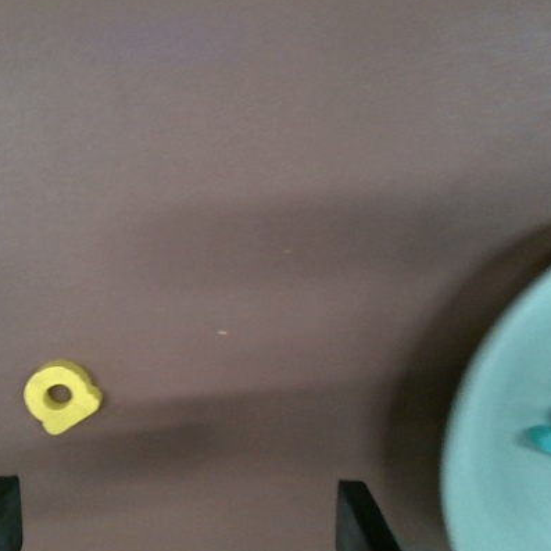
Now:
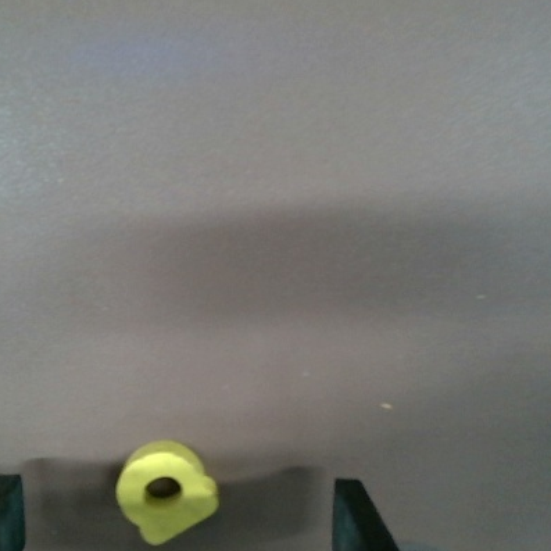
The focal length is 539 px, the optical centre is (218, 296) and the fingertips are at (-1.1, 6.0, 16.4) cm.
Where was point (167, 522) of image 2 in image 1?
[62, 418]
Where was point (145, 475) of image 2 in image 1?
[44, 382]
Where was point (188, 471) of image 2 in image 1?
[76, 380]
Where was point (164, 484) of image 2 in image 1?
[61, 390]
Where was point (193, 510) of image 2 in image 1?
[81, 409]
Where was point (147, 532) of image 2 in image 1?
[48, 425]
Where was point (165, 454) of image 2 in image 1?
[59, 368]
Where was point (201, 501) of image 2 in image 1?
[87, 403]
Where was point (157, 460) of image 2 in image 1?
[53, 371]
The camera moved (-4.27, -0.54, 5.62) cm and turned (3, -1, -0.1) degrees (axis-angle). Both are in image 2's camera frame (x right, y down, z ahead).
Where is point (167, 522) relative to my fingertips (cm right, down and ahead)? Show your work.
Same point in image 1: (62, 418)
Lens distortion: small
Corrected for the turn = (62, 418) rotated by (-3, 1, 0.1) degrees = (70, 447)
Disparity in x = 70 - 167 = -97 px
Pixels from centre = 70 - 218 = -148 px
Depth = (focal length * move right - pixels from centre * move ahead) / disparity = (539 * (-4.27) - (-148) * 5.62) / (-97) = (-2301.53 - (-831.76)) / (-97) = -1469.77 / (-97) = 15.2 cm
Right of the camera = (x - centre x) * depth / focal length = (167 - 218) * 15.2 / 539 = -1.4 cm
Down from the camera = (y - centre y) * depth / focal length = (522 - 296) * 15.2 / 539 = 6.4 cm
From the fingertips = (right, down, depth) - fingertips = (-1.4, 6.4, 15.2) - (-1.1, 6.0, 16.4) = (-0.3, 0.4, -1.2) cm
Between the fingers? yes
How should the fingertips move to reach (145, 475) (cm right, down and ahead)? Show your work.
Same point in image 1: (44, 382)
Lens distortion: small
Corrected for the turn = (44, 382) rotated by (-3, 1, 0.1) degrees = (53, 410)
Disparity in x = 53 - 145 = -92 px
Pixels from centre = 53 - 218 = -165 px
Depth = (focal length * move right - pixels from centre * move ahead) / disparity = (539 * (-4.27) - (-165) * 5.62) / (-92) = (-2301.53 - (-927.3)) / (-92) = -1374.23 / (-92) = 14.9 cm
Right of the camera = (x - centre x) * depth / focal length = (145 - 218) * 14.9 / 539 = -2.0 cm
Down from the camera = (y - centre y) * depth / focal length = (475 - 296) * 14.9 / 539 = 4.9 cm
From the fingertips = (right, down, depth) - fingertips = (-2.0, 4.9, 14.9) - (-1.1, 6.0, 16.4) = (-0.9, -1.1, -1.5) cm
Between the fingers? maybe
